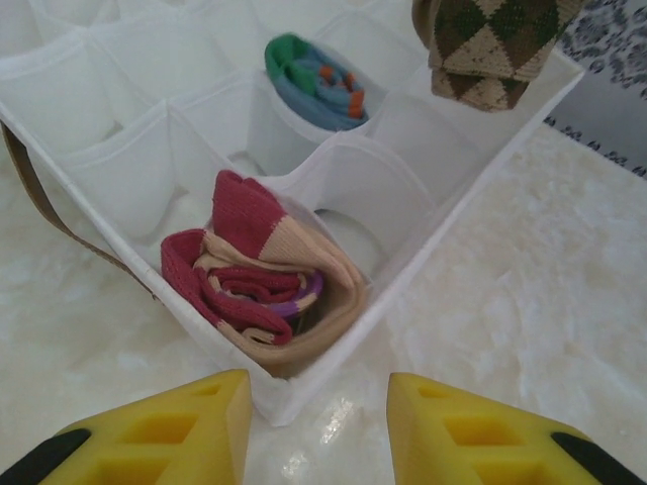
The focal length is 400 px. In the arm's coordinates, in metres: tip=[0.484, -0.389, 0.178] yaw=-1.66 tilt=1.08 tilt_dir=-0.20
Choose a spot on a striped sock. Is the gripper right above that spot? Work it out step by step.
Striped sock: at (314, 82)
Going straight down, the gripper lands at: (264, 465)
Gap right in the picture ≈ 0.004 m
Gap up in the picture ≈ 0.192 m
Picture right, in the arm's axes = (cos(yaw), sin(yaw)) = (cos(-1.66), sin(-1.66)) = (-0.089, -0.996)
Picture up, in the arm's axes = (-sin(yaw), cos(yaw)) = (0.996, -0.089)
Move = gap right × picture right + gap up × picture up = 0.004 × (-0.089, -0.996) + 0.192 × (0.996, -0.089) = (0.191, -0.021) m
New position = tip + move = (0.484, -0.389) + (0.191, -0.021) = (0.675, -0.410) m
Length of the move = √(0.191² + (-0.021)²) = 0.192 m
Lined up (within 0.02 m)? 0.192 ≥ 0.02, so no
